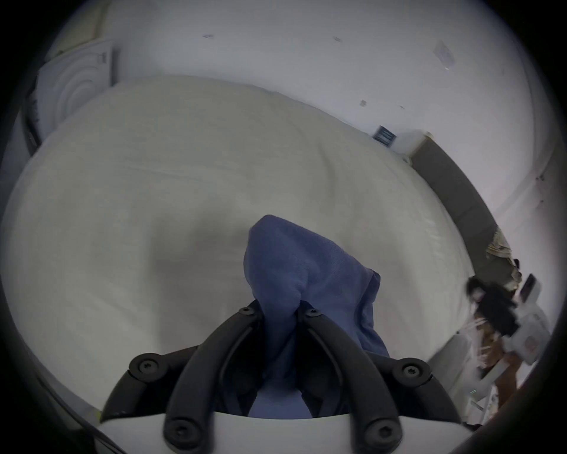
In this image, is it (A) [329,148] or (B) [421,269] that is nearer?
(B) [421,269]

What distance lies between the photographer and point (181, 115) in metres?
0.30

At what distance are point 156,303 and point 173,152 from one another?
245 mm

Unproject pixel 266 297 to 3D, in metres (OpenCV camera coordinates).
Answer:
(-0.011, 0.044, 0.100)

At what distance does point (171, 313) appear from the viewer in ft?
0.45

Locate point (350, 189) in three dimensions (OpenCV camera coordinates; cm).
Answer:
(15.8, -9.1, 37.5)

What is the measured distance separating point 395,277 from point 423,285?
5.40 inches

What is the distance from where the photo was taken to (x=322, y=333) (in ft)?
0.23

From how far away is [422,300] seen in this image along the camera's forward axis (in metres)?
0.29

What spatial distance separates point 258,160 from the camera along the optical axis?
0.988 feet

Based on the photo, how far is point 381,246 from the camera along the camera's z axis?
0.32 metres

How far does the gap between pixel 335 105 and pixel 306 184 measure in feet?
2.87

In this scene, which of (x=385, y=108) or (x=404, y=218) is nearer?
(x=404, y=218)

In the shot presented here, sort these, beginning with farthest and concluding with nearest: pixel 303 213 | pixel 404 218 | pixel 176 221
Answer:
1. pixel 404 218
2. pixel 303 213
3. pixel 176 221

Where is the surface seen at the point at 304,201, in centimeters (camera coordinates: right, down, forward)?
(3.7, -4.7, 29.0)

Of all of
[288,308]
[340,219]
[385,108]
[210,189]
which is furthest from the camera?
[385,108]

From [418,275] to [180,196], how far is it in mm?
535

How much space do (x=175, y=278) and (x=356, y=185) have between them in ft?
1.40

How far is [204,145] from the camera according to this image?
271 millimetres

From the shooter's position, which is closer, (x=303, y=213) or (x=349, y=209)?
(x=303, y=213)

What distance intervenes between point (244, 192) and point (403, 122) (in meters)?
1.32

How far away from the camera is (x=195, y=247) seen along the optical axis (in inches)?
7.17

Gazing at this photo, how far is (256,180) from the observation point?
27.1cm
